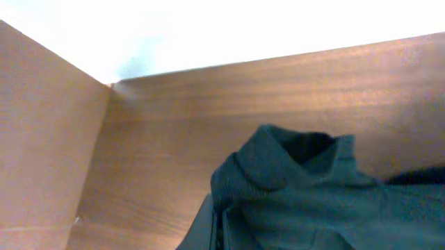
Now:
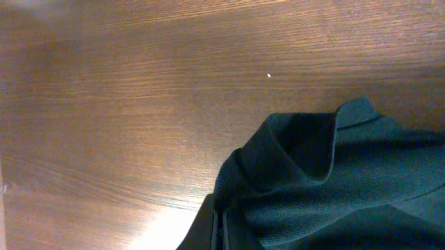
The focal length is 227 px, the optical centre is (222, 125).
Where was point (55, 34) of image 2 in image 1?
[150, 115]
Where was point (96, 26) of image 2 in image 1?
[180, 114]
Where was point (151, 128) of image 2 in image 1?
[207, 179]
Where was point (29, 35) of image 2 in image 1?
[132, 115]
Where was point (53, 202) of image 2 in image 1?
[116, 233]
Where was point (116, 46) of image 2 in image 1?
[191, 126]
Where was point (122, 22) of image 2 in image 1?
[197, 113]
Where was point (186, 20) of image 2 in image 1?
[239, 115]
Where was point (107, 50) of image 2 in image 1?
[184, 128]
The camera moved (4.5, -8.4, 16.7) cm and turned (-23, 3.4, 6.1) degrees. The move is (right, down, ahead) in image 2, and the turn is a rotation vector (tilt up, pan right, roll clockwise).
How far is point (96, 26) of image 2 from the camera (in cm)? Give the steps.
Same point in image 1: (180, 114)
Lens distortion: small
With the camera's turn undone = (180, 114) rotated by (23, -3.4, -6.1) degrees = (154, 21)
Parallax in x = 154 - 96 = 58 px
Pixels from centre = 154 - 222 = -68 px
Depth = (focal length * move right - pixels from centre * move ahead) / parallax = (227 * 4.5 - (-68) * 16.7) / 58 = (1021.5 - (-1135.6)) / 58 = 2157.1 / 58 = 37.2 cm
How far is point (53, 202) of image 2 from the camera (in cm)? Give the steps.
Same point in image 1: (116, 233)
Lens distortion: small
With the camera's turn undone = (116, 233) rotated by (23, -3.4, -6.1) degrees = (118, 146)
Parallax in x = 118 - 53 = 65 px
Pixels from centre = 118 - 222 = -104 px
Depth = (focal length * move right - pixels from centre * move ahead) / parallax = (227 * 4.5 - (-104) * 16.7) / 65 = (1021.5 - (-1736.8)) / 65 = 2758.3 / 65 = 42.4 cm
